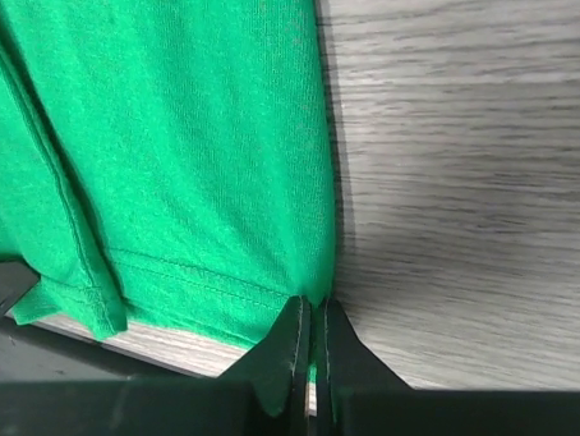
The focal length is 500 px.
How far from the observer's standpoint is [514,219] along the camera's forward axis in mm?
107

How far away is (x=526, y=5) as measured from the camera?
8.9cm

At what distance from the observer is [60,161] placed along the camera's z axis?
188 mm

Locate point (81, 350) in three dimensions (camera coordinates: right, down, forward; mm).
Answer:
(-110, 70, 266)

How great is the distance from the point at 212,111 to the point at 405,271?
0.219 feet

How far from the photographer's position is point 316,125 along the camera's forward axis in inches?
4.72

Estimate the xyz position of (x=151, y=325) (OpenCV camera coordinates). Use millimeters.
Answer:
(-58, 46, 213)

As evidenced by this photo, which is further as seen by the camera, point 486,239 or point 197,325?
point 197,325

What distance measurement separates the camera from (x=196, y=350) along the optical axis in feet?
0.674

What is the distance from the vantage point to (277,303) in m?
0.155

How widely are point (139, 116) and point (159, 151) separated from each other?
0.037 ft

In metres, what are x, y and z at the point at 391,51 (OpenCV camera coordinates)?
(0.022, -0.035, 0.107)

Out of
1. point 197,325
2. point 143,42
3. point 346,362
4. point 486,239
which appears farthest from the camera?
point 197,325

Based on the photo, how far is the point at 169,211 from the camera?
16.4 centimetres

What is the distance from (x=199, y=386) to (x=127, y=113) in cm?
13.5

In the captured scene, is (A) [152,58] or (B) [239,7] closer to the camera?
(B) [239,7]

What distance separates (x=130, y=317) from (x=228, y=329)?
0.198 ft

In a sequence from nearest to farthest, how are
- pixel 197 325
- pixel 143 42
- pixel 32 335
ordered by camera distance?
pixel 143 42 < pixel 197 325 < pixel 32 335

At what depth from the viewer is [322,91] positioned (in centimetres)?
11.8

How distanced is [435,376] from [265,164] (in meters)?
0.078

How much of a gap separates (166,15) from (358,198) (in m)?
0.066

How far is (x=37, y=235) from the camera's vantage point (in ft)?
0.704

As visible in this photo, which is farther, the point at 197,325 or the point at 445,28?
the point at 197,325
